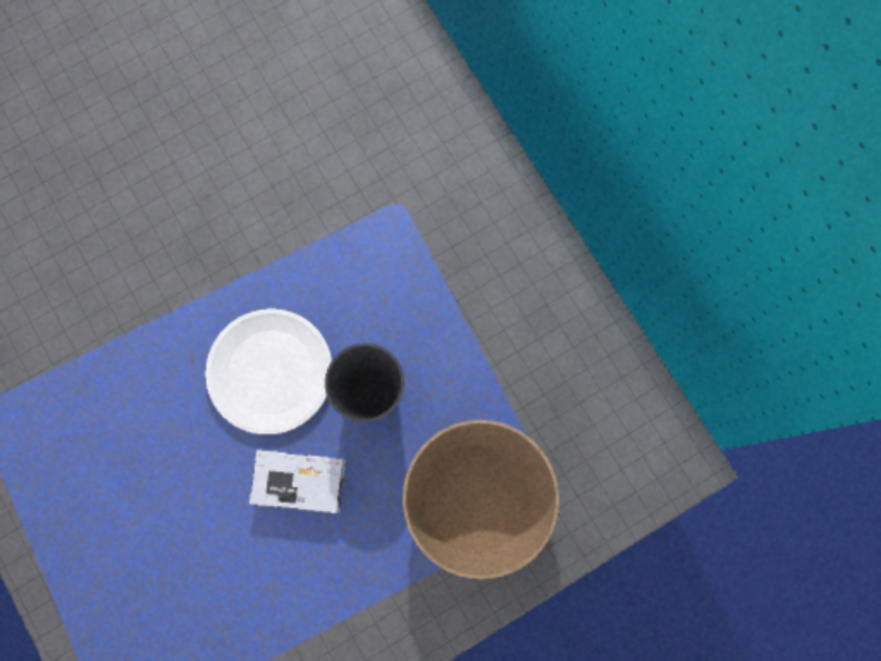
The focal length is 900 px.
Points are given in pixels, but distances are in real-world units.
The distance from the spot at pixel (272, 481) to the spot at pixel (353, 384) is 129 millimeters.
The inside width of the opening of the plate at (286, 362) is 123 millimeters.
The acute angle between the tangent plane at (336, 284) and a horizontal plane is 0°.
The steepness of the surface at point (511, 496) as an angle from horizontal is 0°.
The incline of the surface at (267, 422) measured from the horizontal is 30°.
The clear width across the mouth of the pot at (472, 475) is 140 millimeters.
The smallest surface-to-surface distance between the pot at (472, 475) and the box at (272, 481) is 72 millimeters.
